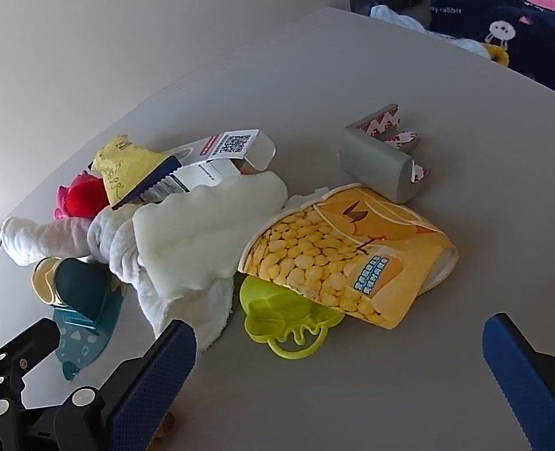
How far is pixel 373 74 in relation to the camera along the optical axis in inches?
12.10

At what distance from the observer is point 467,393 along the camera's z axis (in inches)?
5.46

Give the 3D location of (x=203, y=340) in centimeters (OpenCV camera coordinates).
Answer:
(-4.4, 6.5, 19.2)

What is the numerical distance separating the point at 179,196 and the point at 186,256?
3.2 cm

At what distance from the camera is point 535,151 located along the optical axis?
0.671 ft

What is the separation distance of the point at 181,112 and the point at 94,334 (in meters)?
0.241

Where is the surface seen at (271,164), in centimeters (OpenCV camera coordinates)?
(-0.5, -4.7, 26.6)

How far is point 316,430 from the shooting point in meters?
0.152

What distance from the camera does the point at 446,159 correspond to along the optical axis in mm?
224

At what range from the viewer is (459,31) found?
0.441 meters

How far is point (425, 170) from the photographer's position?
223mm

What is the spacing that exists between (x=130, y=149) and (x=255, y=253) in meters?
0.117

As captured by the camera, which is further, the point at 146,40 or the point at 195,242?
the point at 146,40

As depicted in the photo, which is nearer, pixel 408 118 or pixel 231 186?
pixel 231 186

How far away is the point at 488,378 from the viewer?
139 millimetres

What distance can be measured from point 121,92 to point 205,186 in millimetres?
291

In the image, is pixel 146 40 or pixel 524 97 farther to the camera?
pixel 146 40
